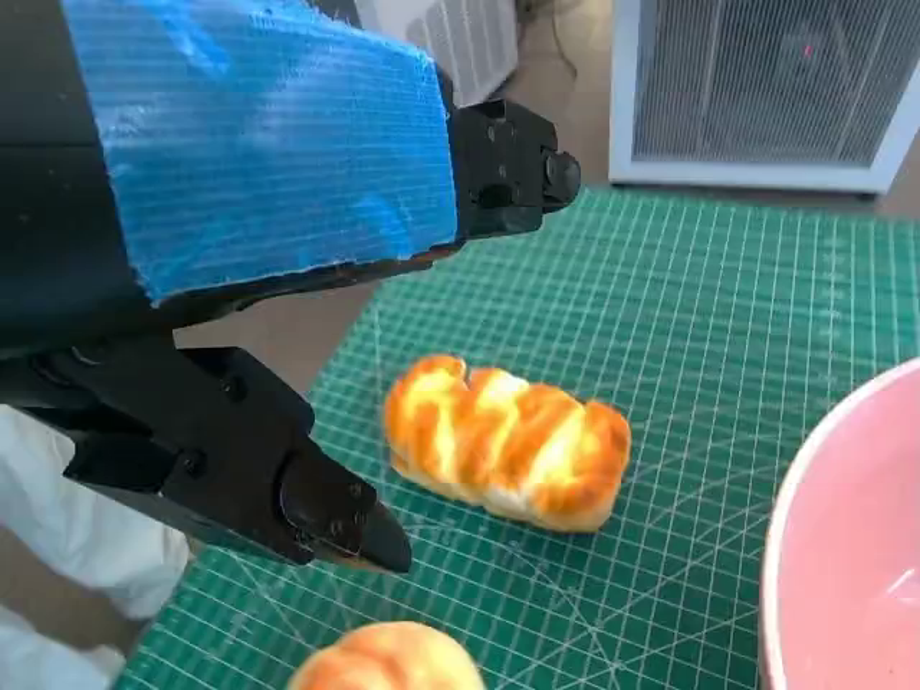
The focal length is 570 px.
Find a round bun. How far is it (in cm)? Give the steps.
Position in the image: (390, 663)
Edge pixels: (311, 655), (470, 655)
Apparent size = 470 − 311 = 159 px
Real size ≈ 5.7 cm
Depth = focal length × real size ÷ apparent size = 570 × 5.7 ÷ 159 = 20.4 cm
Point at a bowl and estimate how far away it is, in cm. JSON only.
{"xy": [856, 534], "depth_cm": 18.1}
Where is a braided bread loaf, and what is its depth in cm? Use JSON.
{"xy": [506, 442], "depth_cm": 23.3}
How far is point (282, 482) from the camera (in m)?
0.09
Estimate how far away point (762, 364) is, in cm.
28.2
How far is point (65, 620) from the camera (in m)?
0.97
